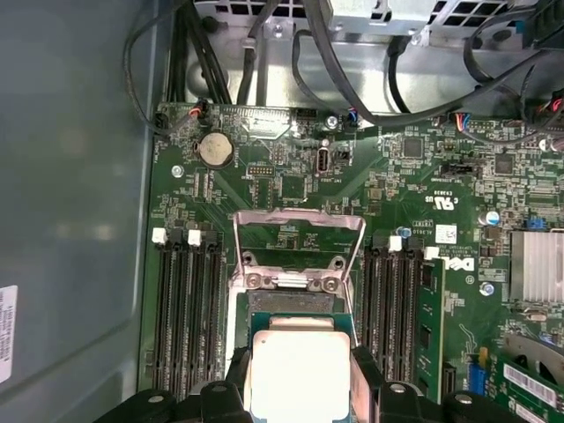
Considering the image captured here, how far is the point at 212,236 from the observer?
20.1 centimetres

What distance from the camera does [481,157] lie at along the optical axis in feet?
0.717

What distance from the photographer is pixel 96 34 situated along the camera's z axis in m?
0.150

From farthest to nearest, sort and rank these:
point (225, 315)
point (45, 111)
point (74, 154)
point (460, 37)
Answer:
point (460, 37), point (225, 315), point (74, 154), point (45, 111)

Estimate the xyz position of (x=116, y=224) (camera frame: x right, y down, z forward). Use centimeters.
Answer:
(-8.5, 0.5, 18.0)

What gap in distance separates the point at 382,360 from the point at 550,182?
0.153 meters

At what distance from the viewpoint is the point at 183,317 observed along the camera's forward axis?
211mm

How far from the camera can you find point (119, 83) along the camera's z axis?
0.174 metres

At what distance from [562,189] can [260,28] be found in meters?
0.220

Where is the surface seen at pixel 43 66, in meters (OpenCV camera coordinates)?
(-0.080, -0.050, 0.116)

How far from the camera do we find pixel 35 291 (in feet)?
0.398

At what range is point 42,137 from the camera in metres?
0.118

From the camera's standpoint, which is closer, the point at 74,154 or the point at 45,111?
the point at 45,111

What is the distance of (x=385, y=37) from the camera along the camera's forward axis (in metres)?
0.234

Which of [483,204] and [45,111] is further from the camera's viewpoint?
[483,204]

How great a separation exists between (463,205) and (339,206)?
0.254ft

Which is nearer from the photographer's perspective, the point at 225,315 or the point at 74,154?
the point at 74,154

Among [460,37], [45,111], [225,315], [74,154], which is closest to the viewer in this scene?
[45,111]

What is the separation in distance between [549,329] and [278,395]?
18.0 cm

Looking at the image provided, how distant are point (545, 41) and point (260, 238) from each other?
0.180 metres

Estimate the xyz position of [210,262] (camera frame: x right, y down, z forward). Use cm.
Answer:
(-4.2, 2.8, 21.2)

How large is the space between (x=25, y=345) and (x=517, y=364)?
0.221m

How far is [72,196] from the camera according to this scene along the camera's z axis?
140 millimetres
